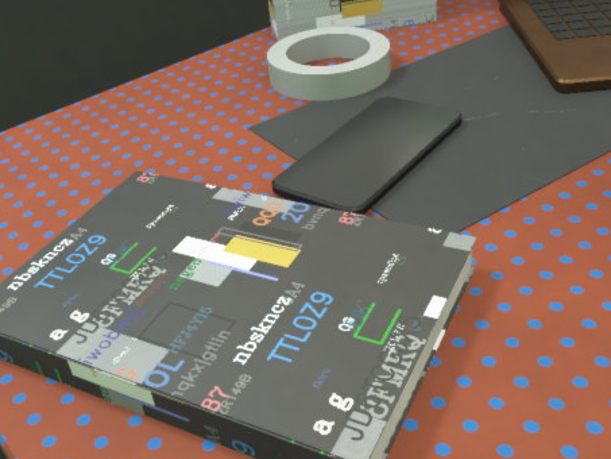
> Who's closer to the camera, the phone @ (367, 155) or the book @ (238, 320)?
The book.
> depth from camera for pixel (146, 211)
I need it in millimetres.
About 458 millimetres.
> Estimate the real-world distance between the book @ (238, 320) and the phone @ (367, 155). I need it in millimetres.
About 197 millimetres.
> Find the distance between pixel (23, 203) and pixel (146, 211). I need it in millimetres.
About 127 millimetres.
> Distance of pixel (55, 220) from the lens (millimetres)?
About 501 millimetres.
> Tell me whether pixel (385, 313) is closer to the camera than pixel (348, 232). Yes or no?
Yes.
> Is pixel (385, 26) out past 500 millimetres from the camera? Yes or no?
Yes.
